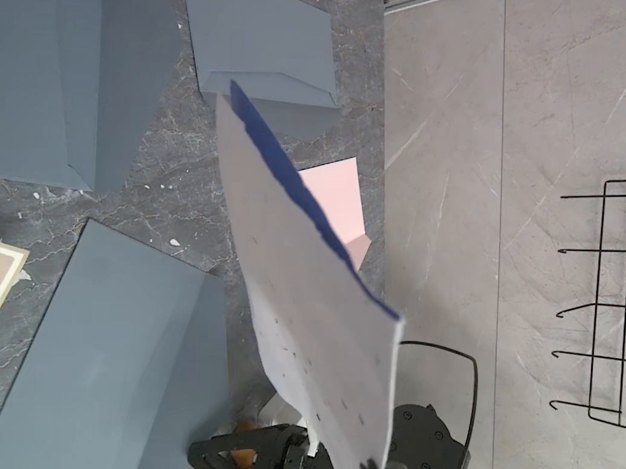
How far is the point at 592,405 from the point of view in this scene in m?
0.56

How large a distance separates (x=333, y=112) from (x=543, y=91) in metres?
0.33

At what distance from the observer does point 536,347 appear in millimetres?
613

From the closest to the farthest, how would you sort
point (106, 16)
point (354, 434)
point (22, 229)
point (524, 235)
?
1. point (354, 434)
2. point (22, 229)
3. point (106, 16)
4. point (524, 235)

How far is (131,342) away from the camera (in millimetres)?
360

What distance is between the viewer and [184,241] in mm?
396

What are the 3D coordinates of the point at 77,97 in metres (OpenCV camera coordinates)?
(-0.164, -0.090, 0.332)

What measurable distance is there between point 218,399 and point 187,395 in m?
0.04

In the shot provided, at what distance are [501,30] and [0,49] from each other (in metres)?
0.63

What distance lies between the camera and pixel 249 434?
0.34m

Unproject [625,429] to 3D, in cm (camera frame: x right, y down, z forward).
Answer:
(47.4, 27.9, 53.2)

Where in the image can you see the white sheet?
(311, 293)

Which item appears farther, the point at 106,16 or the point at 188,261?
the point at 188,261

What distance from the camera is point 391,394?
7.7cm

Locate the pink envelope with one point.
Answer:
[333, 205]

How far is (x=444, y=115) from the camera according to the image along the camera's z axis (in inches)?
27.64

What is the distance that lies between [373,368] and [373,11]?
674 millimetres

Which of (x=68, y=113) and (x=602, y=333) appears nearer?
(x=68, y=113)

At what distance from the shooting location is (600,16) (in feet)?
1.78
